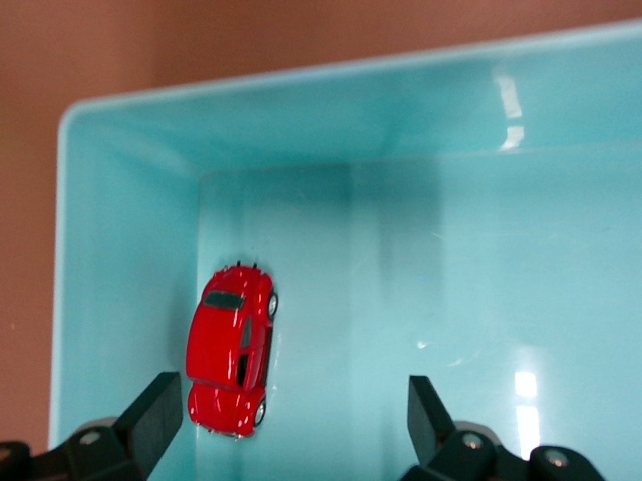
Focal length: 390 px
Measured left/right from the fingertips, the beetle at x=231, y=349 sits 0.042 meters left.
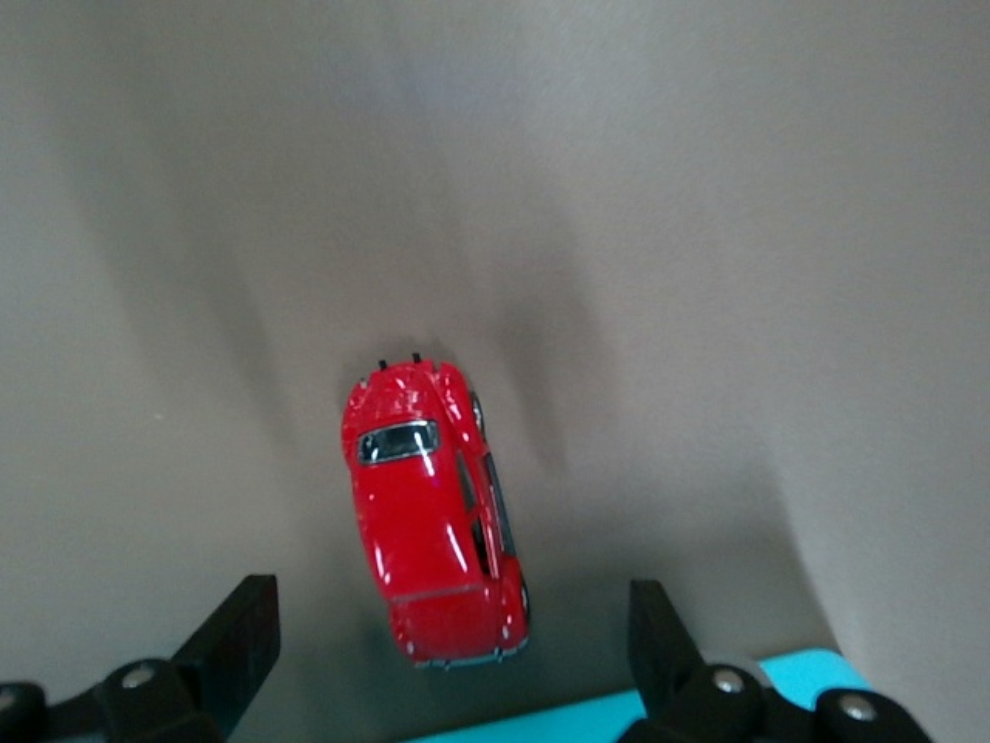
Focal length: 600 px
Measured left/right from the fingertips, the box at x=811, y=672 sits 0.112 meters right.
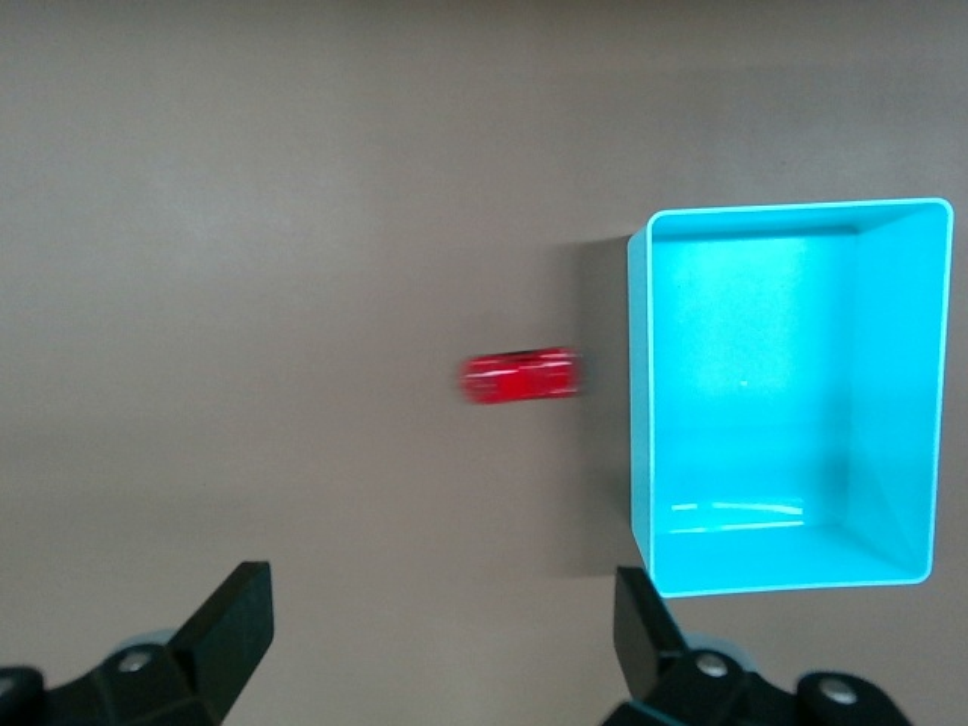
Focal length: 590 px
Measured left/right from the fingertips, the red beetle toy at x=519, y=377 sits 0.045 meters right.
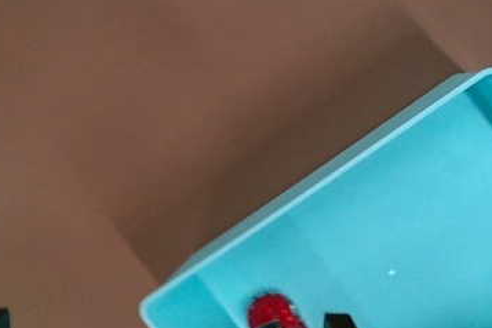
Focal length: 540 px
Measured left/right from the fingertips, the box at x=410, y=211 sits 0.188 meters right.
